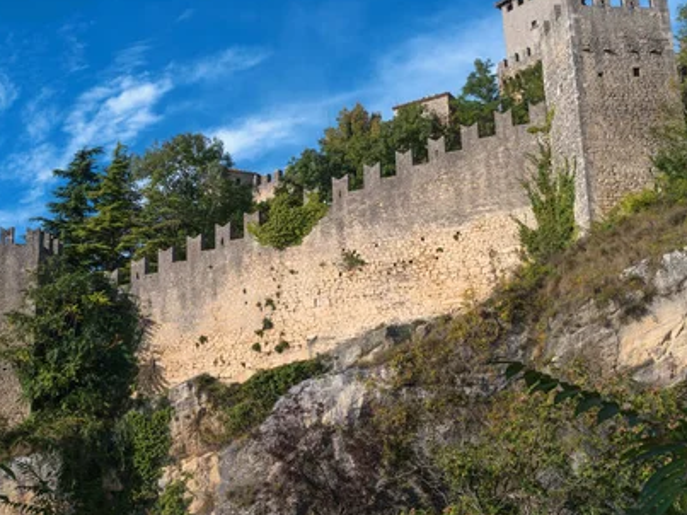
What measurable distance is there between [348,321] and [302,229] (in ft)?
11.2

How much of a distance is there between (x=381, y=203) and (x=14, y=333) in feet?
42.2

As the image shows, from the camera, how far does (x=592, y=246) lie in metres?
24.2

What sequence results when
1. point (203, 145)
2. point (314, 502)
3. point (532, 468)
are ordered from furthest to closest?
point (203, 145)
point (314, 502)
point (532, 468)

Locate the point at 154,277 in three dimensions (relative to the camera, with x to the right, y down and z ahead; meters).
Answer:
(-6.43, 0.67, 33.29)

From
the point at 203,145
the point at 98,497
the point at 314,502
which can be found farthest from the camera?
the point at 203,145

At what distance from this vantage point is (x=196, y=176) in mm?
43223

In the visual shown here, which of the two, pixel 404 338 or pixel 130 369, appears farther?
pixel 130 369

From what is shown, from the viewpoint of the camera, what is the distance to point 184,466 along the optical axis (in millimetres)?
28916

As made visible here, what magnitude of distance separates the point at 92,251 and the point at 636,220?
21740 mm

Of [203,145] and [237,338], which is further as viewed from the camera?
[203,145]

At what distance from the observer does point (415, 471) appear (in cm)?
2189

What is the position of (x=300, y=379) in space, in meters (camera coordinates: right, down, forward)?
(-1.22, 3.47, 28.16)

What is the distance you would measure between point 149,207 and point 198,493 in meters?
14.9

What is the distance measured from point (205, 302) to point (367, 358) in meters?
7.19

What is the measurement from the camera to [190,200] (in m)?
40.0

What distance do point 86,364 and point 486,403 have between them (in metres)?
14.2

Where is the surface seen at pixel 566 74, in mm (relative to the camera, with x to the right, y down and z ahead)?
(5901, -4849, 26179)

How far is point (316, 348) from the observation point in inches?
1147

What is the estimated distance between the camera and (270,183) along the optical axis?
174 feet

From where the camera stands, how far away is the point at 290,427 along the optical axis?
84.3ft

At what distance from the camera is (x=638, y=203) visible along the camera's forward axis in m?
24.5

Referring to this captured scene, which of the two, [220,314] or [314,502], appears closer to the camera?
[314,502]
